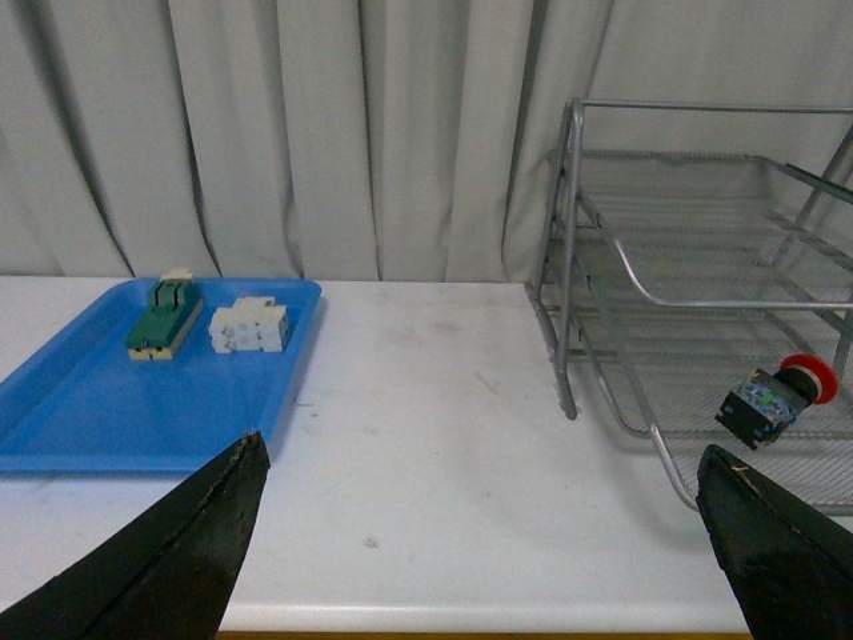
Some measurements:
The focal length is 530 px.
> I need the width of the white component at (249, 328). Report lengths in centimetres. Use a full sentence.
Measured across, the white component at (249, 328) comes to 8.2 cm.
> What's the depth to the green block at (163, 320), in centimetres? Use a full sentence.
The depth of the green block at (163, 320) is 58.6 cm.
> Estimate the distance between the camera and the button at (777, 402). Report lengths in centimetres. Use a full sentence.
The camera sees the button at (777, 402) at a depth of 34.8 cm.
